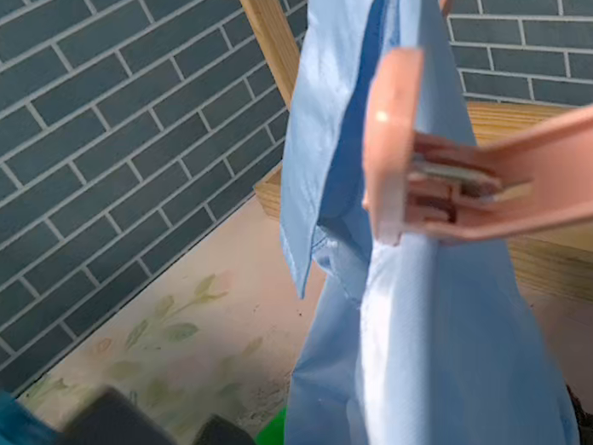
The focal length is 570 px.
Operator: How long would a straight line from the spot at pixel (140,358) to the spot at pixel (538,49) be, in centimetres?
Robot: 63.1
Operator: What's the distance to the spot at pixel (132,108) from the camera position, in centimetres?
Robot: 85.8
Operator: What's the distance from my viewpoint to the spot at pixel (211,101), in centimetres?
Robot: 92.4
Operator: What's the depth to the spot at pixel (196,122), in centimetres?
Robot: 91.8
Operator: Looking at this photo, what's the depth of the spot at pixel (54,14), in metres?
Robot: 0.776
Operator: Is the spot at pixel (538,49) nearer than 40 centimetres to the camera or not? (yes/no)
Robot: no
